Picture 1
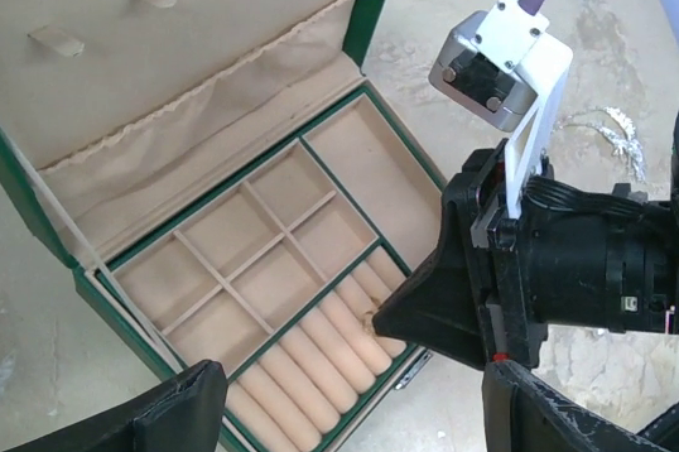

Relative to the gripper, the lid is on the left.
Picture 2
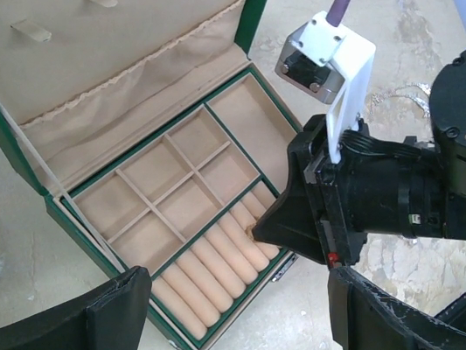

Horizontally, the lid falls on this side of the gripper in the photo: left
